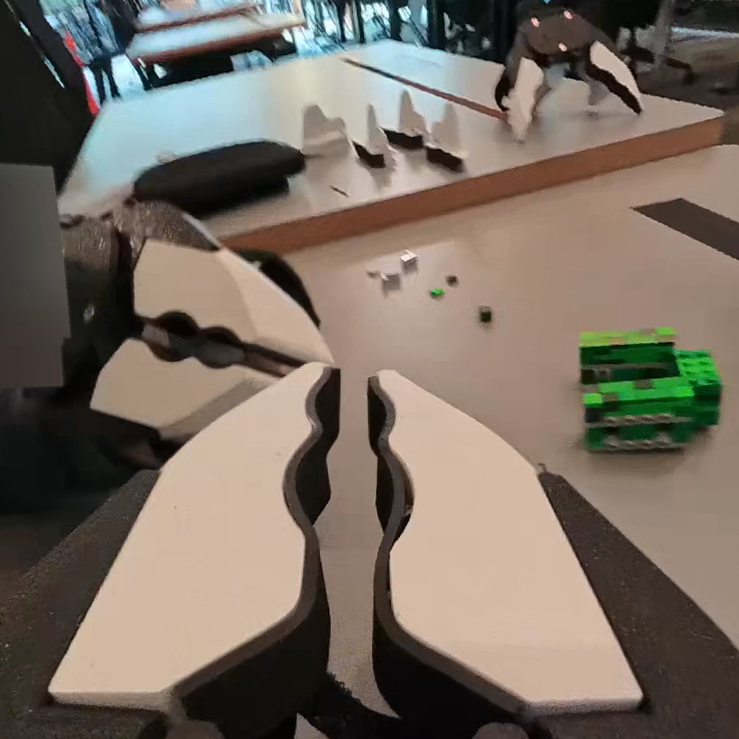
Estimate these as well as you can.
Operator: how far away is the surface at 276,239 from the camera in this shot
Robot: 23.4 inches
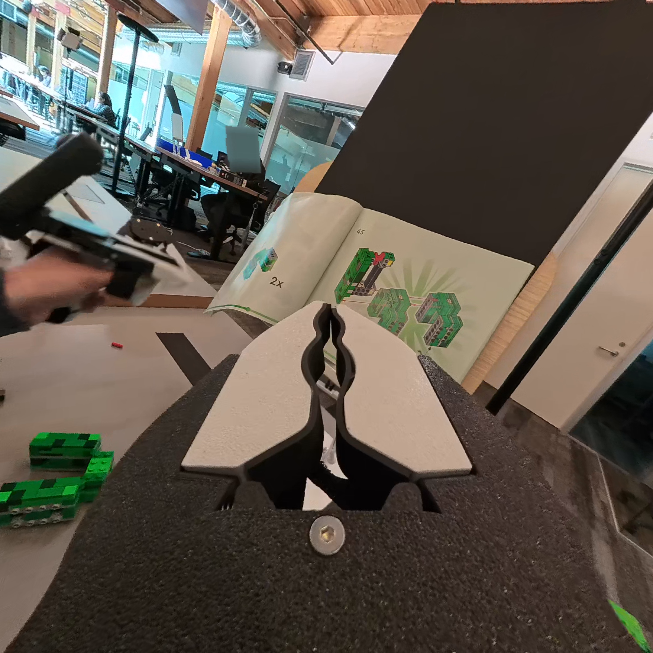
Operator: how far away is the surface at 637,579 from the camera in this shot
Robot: 58.2 inches
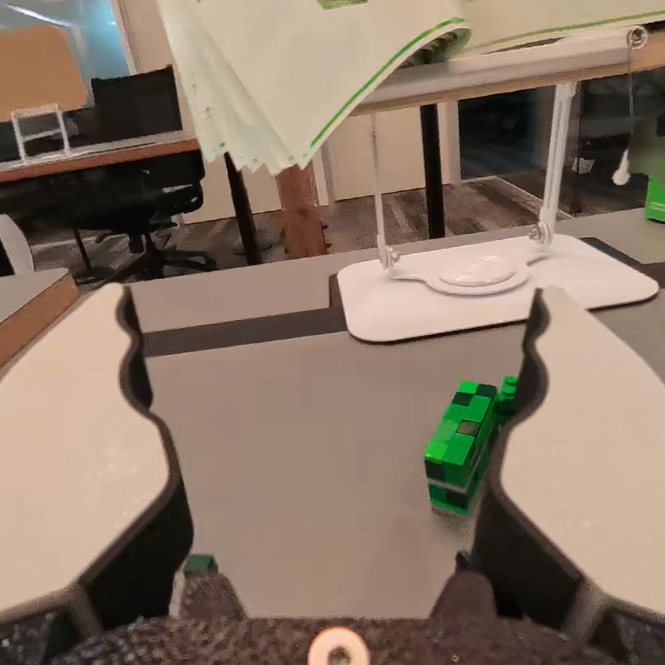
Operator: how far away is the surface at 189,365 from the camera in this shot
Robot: 14.4 inches
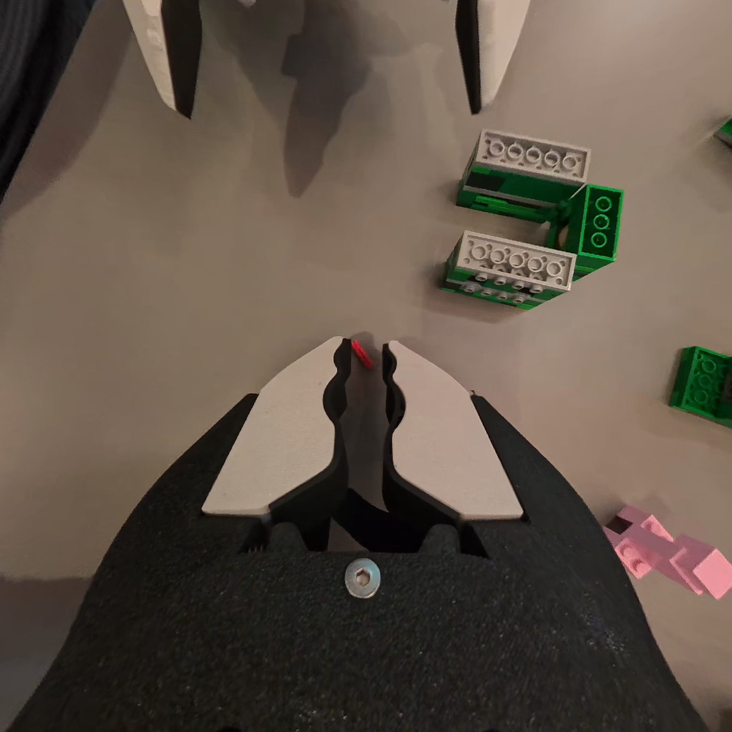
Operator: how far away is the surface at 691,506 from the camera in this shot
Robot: 5.9 inches
